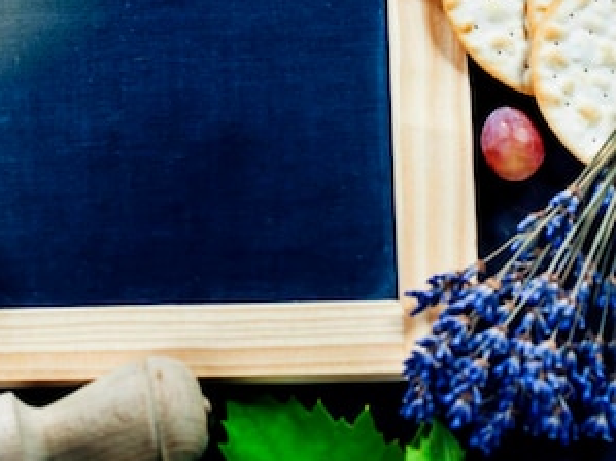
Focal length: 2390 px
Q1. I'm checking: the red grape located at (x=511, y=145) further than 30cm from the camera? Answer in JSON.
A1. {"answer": true}

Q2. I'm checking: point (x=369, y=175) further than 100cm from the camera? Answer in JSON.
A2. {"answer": false}

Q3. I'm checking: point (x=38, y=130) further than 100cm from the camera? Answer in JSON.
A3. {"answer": false}

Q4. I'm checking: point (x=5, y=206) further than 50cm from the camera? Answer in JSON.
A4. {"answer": true}

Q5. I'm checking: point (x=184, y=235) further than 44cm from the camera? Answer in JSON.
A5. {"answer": true}

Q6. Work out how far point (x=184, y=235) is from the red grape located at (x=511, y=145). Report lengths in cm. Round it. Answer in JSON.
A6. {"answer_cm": 10}

